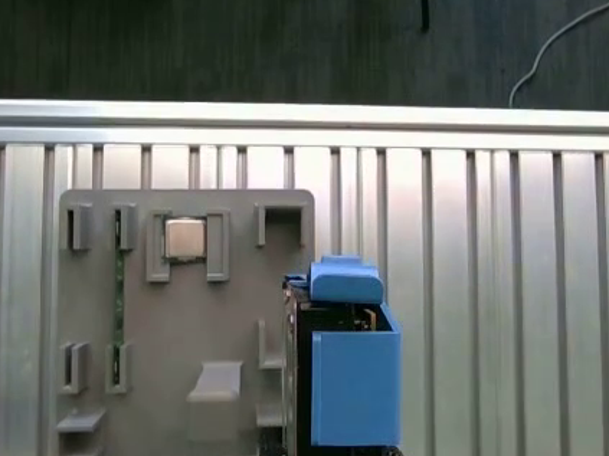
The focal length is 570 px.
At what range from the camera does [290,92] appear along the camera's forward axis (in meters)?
1.313

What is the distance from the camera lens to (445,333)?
48.4 cm

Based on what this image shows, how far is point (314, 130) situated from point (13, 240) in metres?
0.263

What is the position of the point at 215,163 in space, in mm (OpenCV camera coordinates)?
(-74, -54, 474)

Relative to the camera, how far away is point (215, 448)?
1.488 feet

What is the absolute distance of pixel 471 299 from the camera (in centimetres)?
48.8

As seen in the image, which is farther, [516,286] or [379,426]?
[516,286]

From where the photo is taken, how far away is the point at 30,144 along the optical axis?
46.3 centimetres

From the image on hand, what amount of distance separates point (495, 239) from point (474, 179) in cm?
5.6

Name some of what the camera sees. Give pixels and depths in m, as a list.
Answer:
- grey fixture plate (186,348): 0.456 m
- disk (298,376): 0.125 m

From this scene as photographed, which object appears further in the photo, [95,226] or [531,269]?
[531,269]

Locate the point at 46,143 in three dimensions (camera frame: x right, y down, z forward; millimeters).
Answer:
(-212, -70, 463)

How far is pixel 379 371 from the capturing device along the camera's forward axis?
0.121 metres

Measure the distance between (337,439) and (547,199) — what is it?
439 mm

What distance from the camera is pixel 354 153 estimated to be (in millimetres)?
488

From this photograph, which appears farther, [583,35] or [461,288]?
[583,35]

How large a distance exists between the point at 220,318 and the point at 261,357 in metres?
0.048

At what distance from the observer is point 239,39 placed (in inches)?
51.63
